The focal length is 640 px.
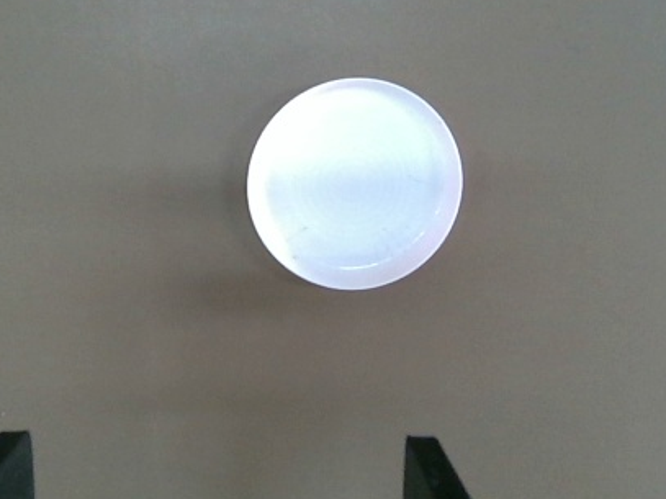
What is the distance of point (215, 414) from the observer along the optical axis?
0.615 meters

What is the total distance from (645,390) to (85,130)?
582mm

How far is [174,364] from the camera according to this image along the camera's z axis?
1.956ft

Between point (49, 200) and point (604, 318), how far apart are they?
0.524 metres

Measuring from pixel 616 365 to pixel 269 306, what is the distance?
13.32 inches

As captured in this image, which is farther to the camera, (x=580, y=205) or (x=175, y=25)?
(x=580, y=205)

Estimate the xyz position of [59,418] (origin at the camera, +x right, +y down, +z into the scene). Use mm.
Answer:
(-267, 165, 600)

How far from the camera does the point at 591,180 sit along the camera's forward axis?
1.927ft

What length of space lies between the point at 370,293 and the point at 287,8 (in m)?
0.264

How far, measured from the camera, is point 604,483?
0.676m

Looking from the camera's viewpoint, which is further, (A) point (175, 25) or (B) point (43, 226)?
(B) point (43, 226)

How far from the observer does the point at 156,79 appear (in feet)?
1.714

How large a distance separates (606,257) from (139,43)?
460 mm

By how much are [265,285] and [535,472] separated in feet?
1.096

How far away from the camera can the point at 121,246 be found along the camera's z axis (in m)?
0.560

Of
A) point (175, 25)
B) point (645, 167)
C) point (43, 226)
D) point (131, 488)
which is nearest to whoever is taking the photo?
point (175, 25)

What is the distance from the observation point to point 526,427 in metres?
0.650

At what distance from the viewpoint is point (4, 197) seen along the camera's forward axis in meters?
0.536

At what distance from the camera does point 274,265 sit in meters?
0.580

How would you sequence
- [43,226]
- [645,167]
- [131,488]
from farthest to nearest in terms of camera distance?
[131,488] → [645,167] → [43,226]

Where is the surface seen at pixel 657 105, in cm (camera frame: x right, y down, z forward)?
(28.0, -12.6, 57.4)

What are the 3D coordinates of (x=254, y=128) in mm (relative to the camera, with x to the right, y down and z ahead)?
(-69, -105, 543)

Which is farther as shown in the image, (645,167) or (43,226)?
(645,167)
